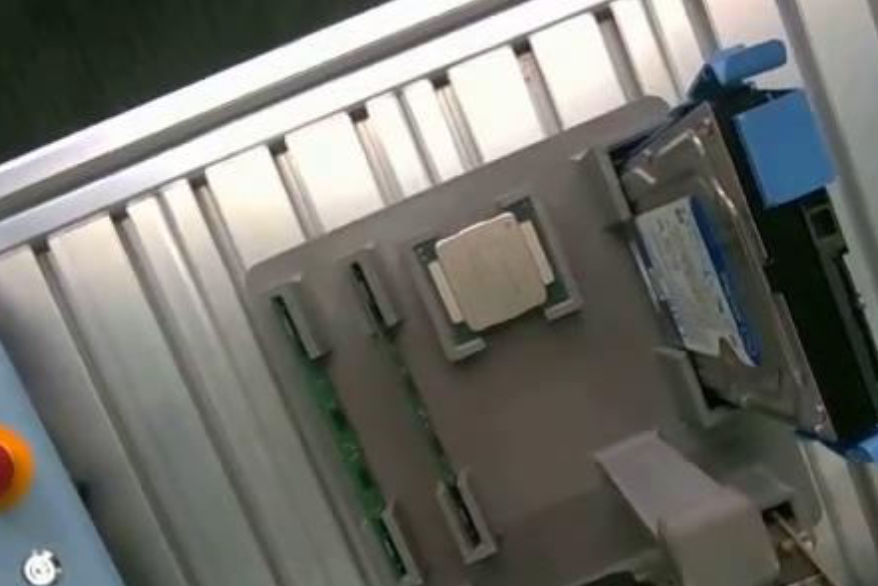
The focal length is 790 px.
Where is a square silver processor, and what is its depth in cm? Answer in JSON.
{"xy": [488, 272], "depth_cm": 34.4}
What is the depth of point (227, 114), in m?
0.360
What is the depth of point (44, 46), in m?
1.157
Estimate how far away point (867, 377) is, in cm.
21.7
